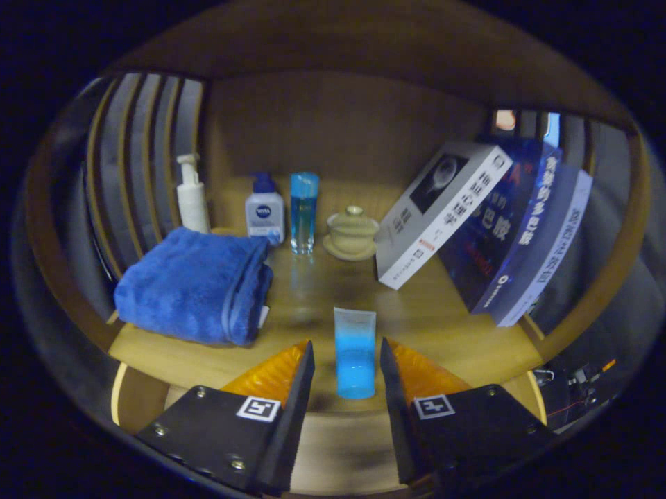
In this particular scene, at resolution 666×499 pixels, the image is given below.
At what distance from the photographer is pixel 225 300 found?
185 millimetres

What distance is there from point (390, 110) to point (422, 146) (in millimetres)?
95

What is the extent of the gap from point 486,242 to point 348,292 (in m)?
0.20

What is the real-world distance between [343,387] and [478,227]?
10.96 inches

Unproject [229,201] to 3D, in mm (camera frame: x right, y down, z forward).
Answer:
(-199, -107, 398)

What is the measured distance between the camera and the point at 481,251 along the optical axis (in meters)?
0.25

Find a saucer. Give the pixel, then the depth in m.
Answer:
[352,252], 0.343 m

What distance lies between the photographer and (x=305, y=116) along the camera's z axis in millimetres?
315

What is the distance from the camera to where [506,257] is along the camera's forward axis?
20.2cm

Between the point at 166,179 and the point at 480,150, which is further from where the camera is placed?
the point at 166,179

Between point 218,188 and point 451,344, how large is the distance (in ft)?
1.53

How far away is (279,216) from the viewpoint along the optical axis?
0.35 metres

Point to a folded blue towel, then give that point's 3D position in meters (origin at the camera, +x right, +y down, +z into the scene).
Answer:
(196,287), at (-0.132, 0.040, 0.188)

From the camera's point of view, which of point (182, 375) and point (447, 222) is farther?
point (447, 222)

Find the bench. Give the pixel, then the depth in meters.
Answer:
(428, 325), 0.238 meters

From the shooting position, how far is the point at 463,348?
0.662 feet

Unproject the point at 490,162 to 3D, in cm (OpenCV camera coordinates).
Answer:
(17.5, -11.7, 19.4)

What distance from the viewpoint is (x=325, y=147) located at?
1.145ft

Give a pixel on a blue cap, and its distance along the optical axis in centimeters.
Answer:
[263,184], 32.2 centimeters

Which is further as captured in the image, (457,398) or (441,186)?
(441,186)

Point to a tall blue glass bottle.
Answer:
[304,211]

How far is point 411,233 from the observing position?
27.8 centimetres

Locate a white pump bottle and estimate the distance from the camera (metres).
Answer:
(192, 195), 0.286 metres
